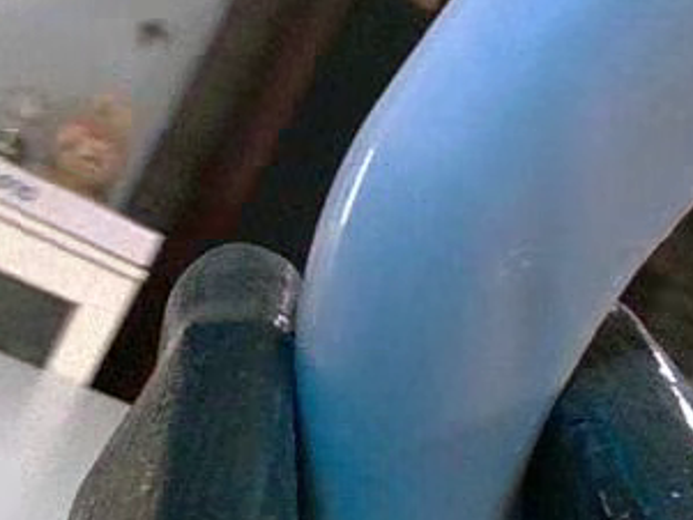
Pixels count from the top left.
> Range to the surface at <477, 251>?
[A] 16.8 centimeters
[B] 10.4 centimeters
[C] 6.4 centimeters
[C]
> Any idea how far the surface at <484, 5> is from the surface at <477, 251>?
1.7 centimeters.
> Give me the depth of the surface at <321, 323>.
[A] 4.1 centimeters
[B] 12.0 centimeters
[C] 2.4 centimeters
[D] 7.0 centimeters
[D]
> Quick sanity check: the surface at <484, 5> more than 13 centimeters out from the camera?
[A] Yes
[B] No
[B]
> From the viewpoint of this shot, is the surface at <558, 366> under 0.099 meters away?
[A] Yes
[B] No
[A]
